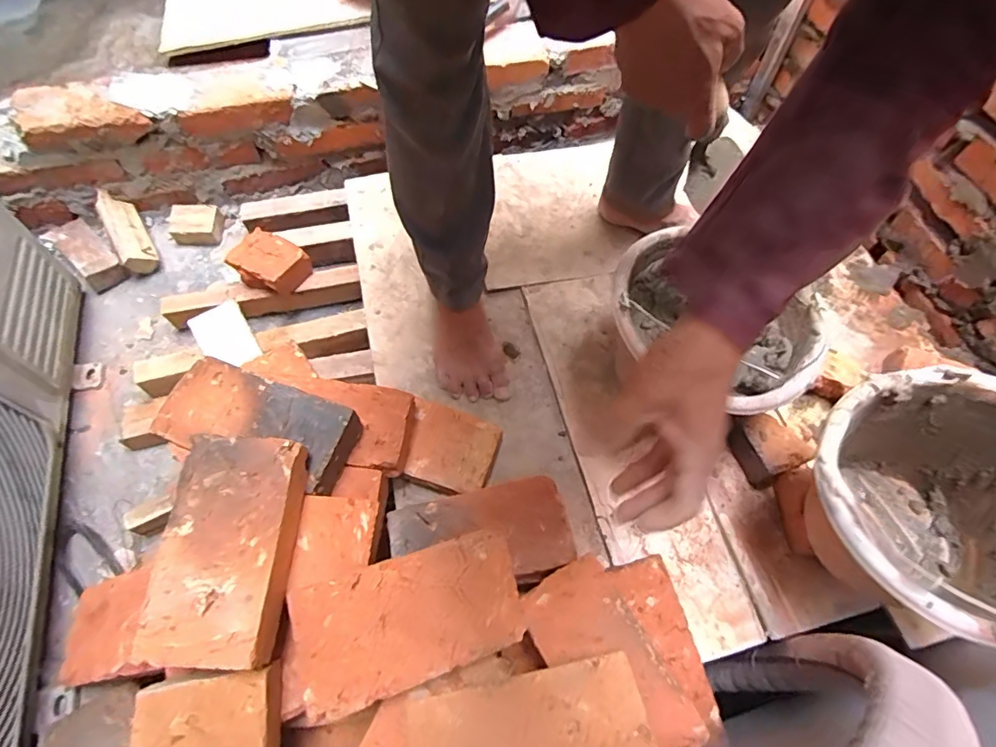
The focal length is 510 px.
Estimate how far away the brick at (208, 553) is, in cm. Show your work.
Opposite edges: (253, 437), (197, 670)
Actual size ≈ 21.1 cm
Size in the image = sqrt((253 - 197)^2 + (670 - 437)^2) = 240 px
Depth = focal length * actual size / size in the image = 510 * 21.1 / 240 = 44.8 cm
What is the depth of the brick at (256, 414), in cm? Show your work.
Opposite edges: (170, 392), (348, 458)
Actual size ≈ 20.5 cm
Size in the image = sqrt((348 - 170)^2 + (458 - 392)^2) = 190 px
Depth = focal length * actual size / size in the image = 510 * 20.5 / 190 = 55.0 cm
